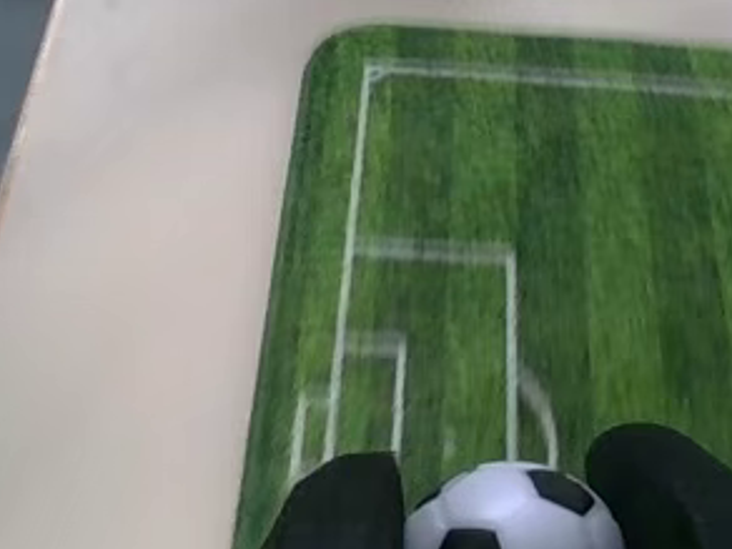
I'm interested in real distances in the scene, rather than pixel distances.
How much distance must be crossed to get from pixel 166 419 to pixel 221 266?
32 millimetres

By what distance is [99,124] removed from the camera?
20.7 centimetres

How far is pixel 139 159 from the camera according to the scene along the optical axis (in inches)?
7.92

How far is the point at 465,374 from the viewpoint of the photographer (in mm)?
169

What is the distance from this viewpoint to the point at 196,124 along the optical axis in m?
0.207

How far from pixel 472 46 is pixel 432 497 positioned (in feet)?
0.488

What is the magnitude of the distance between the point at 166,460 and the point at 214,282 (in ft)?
0.118

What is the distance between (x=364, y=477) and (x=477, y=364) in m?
0.086

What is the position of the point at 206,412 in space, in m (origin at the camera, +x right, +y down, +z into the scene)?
(-0.026, 0.023, 0.167)

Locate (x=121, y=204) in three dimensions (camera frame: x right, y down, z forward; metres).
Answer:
(-0.046, -0.013, 0.194)

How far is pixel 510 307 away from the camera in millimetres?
177

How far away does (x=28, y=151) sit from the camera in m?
0.202

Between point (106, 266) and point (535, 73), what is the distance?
0.096m

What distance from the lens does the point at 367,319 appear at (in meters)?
0.176

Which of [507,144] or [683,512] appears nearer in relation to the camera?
[683,512]

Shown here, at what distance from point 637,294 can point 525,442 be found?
0.124 ft

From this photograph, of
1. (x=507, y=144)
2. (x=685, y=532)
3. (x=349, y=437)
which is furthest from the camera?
(x=507, y=144)

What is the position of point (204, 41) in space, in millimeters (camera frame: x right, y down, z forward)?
(-34, -49, 221)

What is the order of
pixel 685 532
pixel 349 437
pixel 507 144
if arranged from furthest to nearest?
pixel 507 144 > pixel 349 437 > pixel 685 532

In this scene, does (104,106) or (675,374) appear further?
(104,106)

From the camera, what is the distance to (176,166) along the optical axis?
0.200 meters

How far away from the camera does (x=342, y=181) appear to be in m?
0.195

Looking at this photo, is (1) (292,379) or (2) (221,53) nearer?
(1) (292,379)
